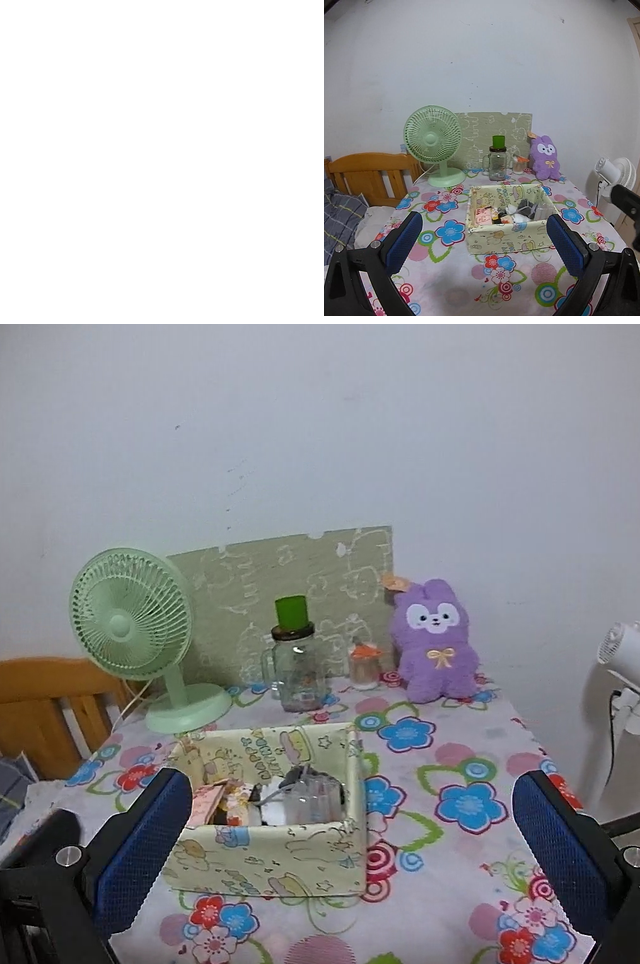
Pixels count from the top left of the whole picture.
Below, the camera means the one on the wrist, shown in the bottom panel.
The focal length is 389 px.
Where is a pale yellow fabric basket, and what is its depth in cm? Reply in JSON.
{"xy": [267, 864], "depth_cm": 28.0}
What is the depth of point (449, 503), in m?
0.663
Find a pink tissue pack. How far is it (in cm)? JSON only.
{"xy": [205, 801], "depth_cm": 35.1}
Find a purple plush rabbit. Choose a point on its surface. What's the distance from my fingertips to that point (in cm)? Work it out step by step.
Where the fingertips would meet: pixel (354, 768), depth ~ 12.9 cm
Purple plush rabbit: pixel (437, 640), depth ~ 62.7 cm
Forward = object depth - fingertip depth = 62.7 - 12.9 = 49.8 cm
Right of the fingertips ~ 13.9 cm
Down from the fingertips ~ -7.1 cm
Distance = sqrt(forward**2 + right**2 + down**2) = sqrt(49.8**2 + 13.9**2 + (-7.1)**2) = 52.2 cm
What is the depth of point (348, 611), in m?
0.738
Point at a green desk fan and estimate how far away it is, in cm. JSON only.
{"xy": [140, 640], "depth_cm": 51.6}
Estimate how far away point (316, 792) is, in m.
0.342
